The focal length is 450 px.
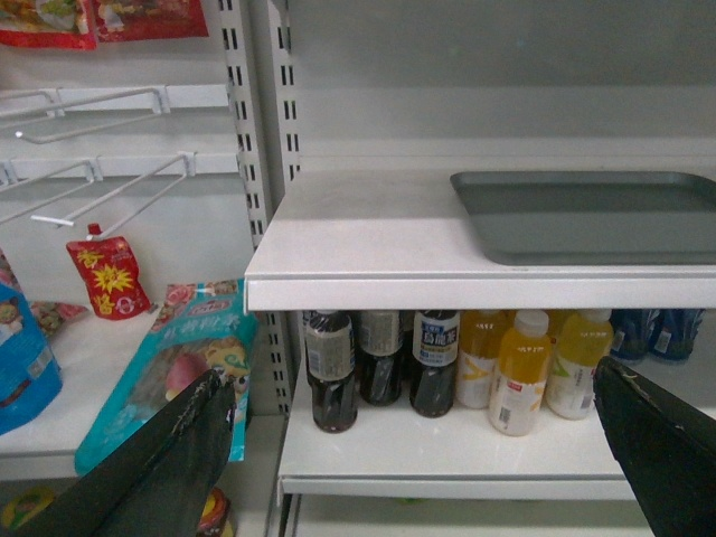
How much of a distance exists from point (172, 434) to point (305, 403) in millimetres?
638

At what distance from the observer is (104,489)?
0.066 metres

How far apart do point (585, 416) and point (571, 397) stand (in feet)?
0.165

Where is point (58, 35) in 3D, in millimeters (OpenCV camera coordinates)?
(-404, -320, 598)

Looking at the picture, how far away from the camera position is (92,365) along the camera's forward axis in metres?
0.690

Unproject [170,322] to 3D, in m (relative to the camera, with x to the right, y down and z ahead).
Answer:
(-0.317, 0.077, 0.739)

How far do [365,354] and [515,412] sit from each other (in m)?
0.217

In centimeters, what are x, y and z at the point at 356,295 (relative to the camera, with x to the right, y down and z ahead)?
(-0.8, 1.9, 42.8)

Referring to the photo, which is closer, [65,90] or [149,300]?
[65,90]

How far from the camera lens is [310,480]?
58.4 centimetres

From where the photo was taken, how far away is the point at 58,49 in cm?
62.5

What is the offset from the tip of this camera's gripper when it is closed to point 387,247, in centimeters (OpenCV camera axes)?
(1.6, -5.3, 37.8)

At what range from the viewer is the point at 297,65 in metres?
0.656

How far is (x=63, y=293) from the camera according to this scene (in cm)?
81.5

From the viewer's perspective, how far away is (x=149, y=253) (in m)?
0.797

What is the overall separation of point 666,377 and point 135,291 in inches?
35.59

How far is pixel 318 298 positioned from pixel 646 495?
0.357m

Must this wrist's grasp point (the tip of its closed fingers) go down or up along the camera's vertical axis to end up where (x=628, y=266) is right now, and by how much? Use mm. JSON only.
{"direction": "up", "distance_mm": 32}

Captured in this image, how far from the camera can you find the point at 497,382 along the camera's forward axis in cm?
60.7

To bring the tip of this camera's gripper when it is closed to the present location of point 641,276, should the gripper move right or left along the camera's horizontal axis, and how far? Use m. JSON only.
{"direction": "right", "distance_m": 0.255}

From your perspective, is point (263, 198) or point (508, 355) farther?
point (263, 198)

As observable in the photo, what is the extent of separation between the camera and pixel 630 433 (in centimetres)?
8.8

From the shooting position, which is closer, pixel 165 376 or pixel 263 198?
pixel 165 376

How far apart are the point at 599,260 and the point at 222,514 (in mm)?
656

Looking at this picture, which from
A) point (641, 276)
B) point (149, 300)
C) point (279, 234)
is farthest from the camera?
point (149, 300)

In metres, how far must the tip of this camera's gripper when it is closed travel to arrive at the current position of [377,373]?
0.561

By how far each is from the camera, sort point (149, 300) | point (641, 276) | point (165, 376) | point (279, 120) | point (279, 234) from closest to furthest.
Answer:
point (641, 276), point (279, 234), point (165, 376), point (279, 120), point (149, 300)
